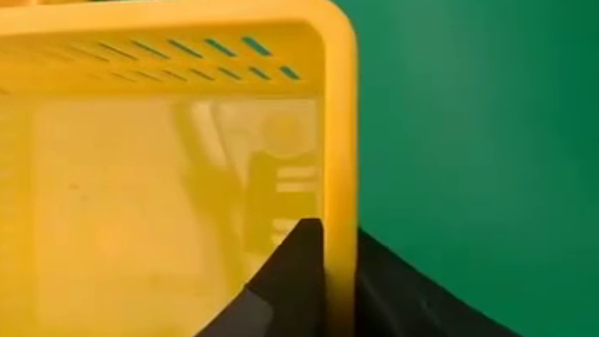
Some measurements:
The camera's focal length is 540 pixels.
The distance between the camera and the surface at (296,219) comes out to 16.2cm.
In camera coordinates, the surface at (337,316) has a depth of 8.2cm.
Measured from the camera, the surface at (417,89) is 29.5cm away.
